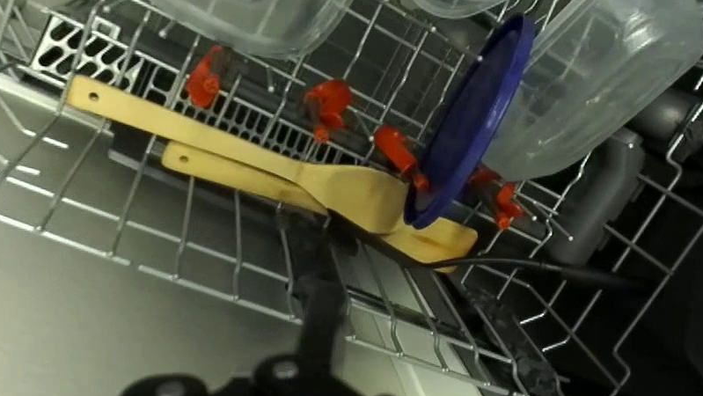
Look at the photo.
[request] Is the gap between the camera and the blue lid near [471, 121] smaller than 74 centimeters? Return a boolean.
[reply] true
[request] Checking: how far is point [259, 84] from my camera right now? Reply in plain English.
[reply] I'd estimate 57.5 centimeters.
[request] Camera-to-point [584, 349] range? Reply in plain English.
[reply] Maybe 56.4 centimeters.
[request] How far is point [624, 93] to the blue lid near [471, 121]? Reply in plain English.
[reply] It comes to 11.7 centimeters.
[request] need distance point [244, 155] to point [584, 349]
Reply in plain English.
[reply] Somewhere around 34.8 centimeters.
